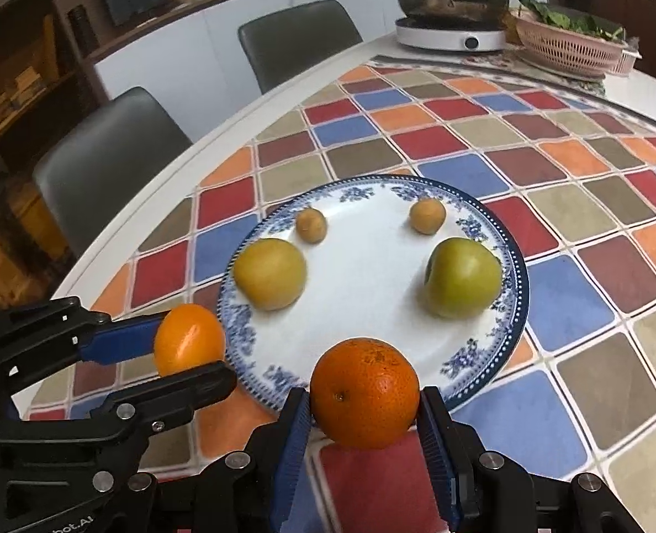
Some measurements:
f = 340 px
Input: Estimate how far from the lens the point at <317, 78> is.
Options: 58cm | 22cm | 94cm | 36cm
Output: 58cm
Input: What's the distance from my viewpoint to the point at <433, 195>?
Options: 93cm | 27cm | 172cm | 50cm
Output: 27cm
Input: Say how much deeper the point at <456, 67> sits than the point at <612, 505>.
Options: 48cm | 13cm | 93cm | 25cm
Output: 48cm
Input: Is distance camera to the point at <286, 212> smaller than 13cm?
Options: No | Yes
Output: No
Input: The point at <187, 187> closer than 57cm to the lens?
Options: Yes | No
Output: Yes
Input: Checking: how far is the point at <194, 188> from my camera right now?
Options: 378cm | 39cm | 84cm | 178cm
Output: 39cm
